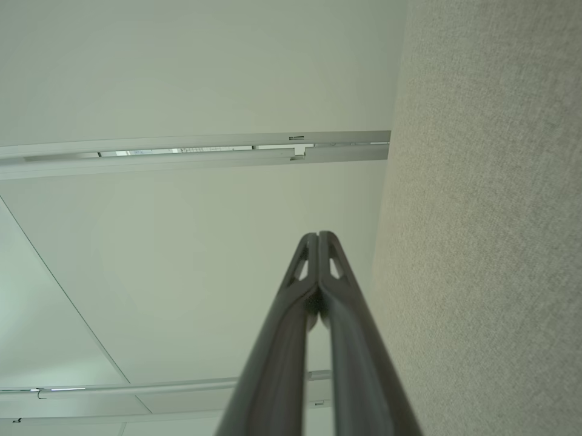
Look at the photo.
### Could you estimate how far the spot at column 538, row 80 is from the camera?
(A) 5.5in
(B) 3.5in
(A) 5.5in

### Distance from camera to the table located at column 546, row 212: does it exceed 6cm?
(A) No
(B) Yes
(B) Yes

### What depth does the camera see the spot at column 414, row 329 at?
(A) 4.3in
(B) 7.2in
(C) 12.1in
(C) 12.1in

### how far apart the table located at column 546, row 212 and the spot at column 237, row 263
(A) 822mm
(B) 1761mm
(A) 822mm

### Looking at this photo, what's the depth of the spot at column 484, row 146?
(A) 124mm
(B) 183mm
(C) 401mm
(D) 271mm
(B) 183mm

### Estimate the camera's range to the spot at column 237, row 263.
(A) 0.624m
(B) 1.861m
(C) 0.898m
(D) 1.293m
(C) 0.898m

